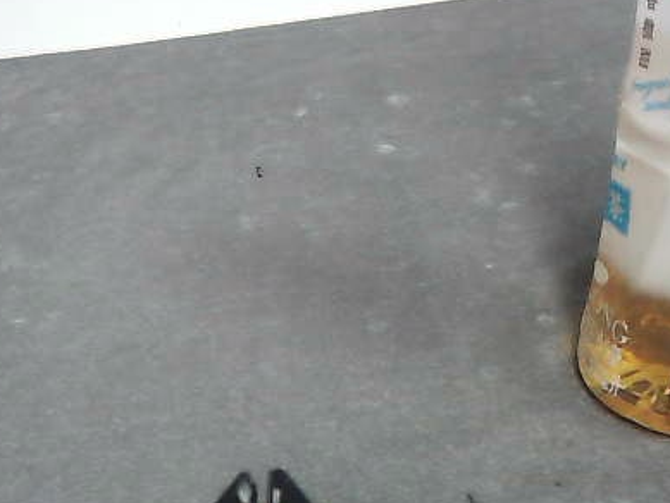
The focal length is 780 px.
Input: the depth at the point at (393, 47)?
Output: 61.4cm.
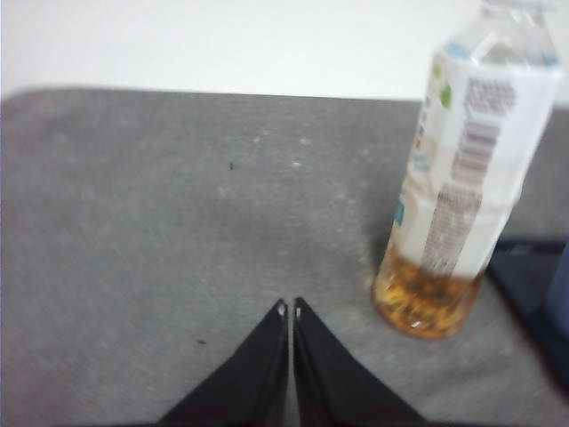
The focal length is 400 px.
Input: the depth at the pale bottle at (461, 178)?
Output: 20.5cm.
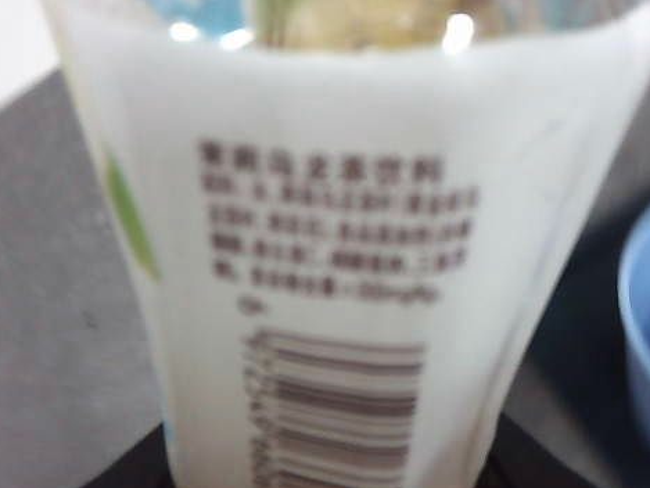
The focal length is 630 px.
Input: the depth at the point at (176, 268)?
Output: 6.1cm.
